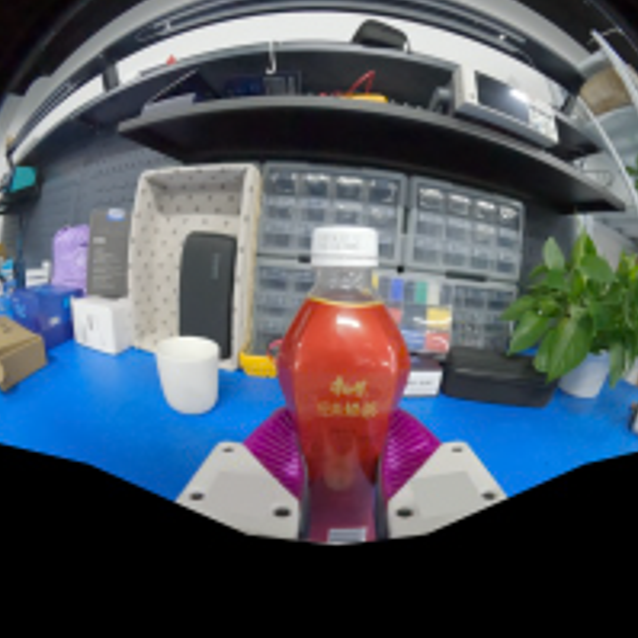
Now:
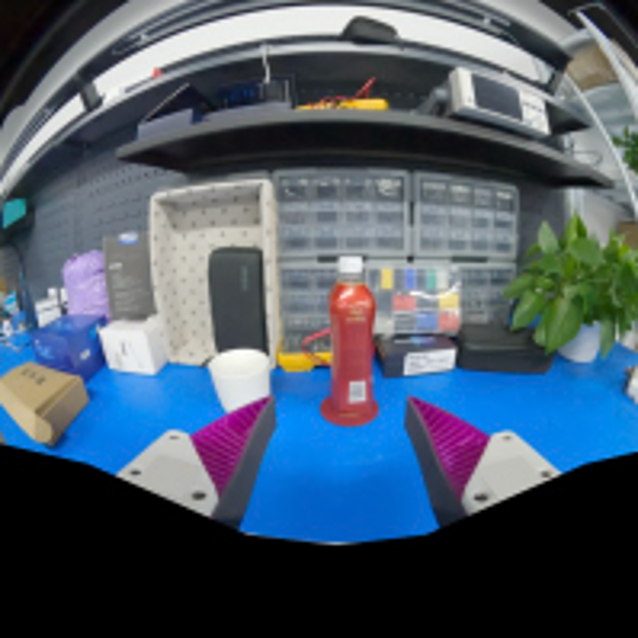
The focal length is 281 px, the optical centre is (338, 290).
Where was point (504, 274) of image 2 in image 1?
[504, 296]
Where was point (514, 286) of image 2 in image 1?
[514, 308]
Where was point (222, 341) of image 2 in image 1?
[184, 331]
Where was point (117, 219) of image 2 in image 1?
[114, 201]
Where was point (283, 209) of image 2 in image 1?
[269, 203]
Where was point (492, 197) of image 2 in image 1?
[495, 212]
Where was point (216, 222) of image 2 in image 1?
[200, 209]
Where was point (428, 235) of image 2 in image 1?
[421, 245]
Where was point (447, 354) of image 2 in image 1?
[430, 376]
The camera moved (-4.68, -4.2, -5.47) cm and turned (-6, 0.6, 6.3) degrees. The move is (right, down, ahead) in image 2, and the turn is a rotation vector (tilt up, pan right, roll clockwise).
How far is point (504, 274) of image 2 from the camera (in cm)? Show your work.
In image 1: (504, 296)
Lens distortion: too large to triangulate
Depth by eye ≈ 59.9 cm
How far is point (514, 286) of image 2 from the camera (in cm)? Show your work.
In image 1: (514, 308)
Lens distortion: too large to triangulate
Depth by eye ≈ 51.1 cm
